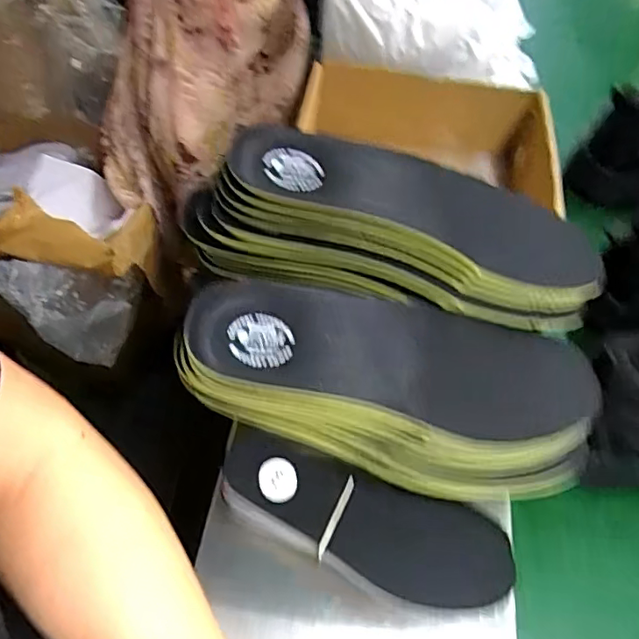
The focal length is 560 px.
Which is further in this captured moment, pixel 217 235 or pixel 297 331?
pixel 217 235

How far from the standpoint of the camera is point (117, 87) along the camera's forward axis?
1096mm

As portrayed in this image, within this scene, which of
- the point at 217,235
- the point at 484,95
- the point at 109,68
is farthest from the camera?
the point at 109,68

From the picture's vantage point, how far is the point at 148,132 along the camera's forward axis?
3.385 ft

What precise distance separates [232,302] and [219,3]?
80.6 cm

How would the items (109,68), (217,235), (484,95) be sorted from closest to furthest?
(217,235) → (484,95) → (109,68)

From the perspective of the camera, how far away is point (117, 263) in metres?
0.922

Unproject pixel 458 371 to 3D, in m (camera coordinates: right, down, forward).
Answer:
(0.098, 0.036, 0.401)

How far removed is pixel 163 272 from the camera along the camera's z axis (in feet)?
3.951

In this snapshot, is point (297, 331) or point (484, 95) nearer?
point (297, 331)

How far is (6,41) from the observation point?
3.397 ft

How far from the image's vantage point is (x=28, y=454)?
0.765 feet

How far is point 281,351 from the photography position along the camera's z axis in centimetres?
36.6

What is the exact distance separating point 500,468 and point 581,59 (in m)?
1.314

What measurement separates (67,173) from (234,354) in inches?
37.14

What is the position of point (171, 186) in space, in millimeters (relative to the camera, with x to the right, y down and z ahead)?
(-295, -264, 1091)

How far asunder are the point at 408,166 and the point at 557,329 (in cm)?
16.9

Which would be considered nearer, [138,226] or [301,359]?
[301,359]

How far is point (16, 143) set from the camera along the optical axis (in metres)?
1.139

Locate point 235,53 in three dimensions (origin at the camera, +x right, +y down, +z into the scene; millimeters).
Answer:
(-157, -494, 1019)

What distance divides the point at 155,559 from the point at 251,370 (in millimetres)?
129

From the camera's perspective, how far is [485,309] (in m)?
0.428

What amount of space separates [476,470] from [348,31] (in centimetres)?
51.8
